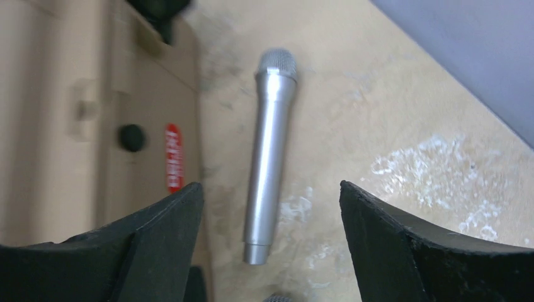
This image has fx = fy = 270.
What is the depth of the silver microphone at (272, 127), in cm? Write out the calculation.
Physical span ~ 24.0 cm
Endpoints: (262, 264), (279, 49)
Apparent span = sqrt((279 - 262)**2 + (264 - 49)**2) = 216 px
Depth = focal length * physical span / apparent span = 270 * 24.0 / 216 = 30.0 cm
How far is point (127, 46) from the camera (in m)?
0.207
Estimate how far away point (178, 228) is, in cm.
11.0
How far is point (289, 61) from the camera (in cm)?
31.1
